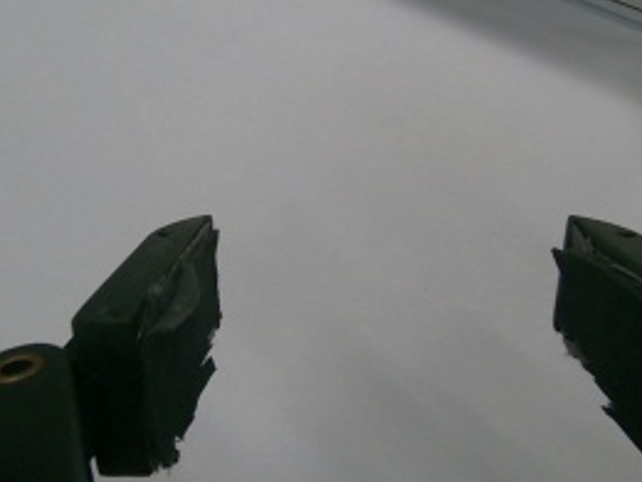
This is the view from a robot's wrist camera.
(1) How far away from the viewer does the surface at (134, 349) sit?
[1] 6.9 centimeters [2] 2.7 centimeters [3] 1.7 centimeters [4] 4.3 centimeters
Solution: 1
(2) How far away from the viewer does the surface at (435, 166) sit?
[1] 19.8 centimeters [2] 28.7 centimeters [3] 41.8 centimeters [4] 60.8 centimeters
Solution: 1
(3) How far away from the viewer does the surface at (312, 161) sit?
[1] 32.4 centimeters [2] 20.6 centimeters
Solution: 2
